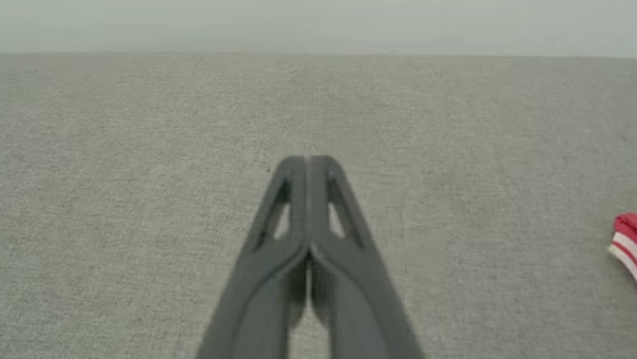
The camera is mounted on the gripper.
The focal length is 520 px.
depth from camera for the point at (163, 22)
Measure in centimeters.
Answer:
65cm
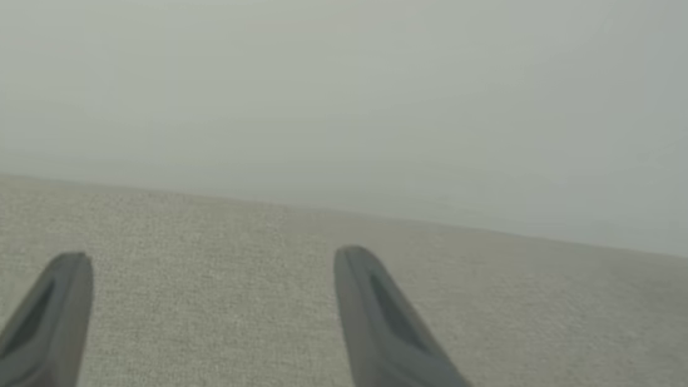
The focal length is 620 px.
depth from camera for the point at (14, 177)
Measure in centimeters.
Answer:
44cm
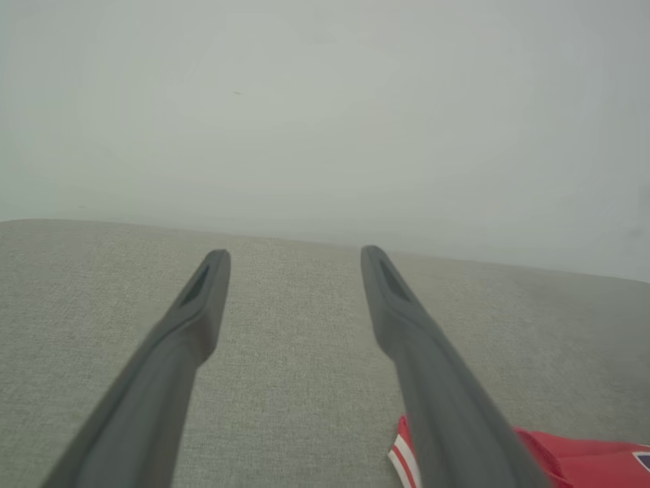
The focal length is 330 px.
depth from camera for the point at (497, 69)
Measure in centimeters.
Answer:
53cm
